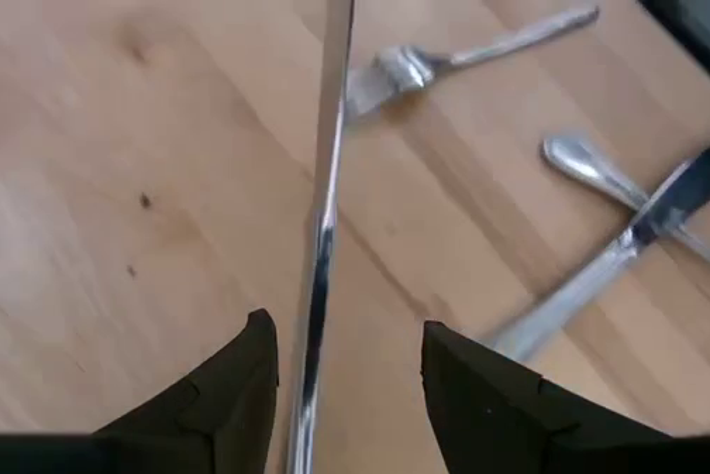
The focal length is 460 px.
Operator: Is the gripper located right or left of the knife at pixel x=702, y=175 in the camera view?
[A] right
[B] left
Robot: [B] left
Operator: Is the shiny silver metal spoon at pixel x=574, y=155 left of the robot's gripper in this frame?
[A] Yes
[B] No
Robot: [B] No
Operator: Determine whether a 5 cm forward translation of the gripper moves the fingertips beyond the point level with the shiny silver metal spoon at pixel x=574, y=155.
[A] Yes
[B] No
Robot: [B] No
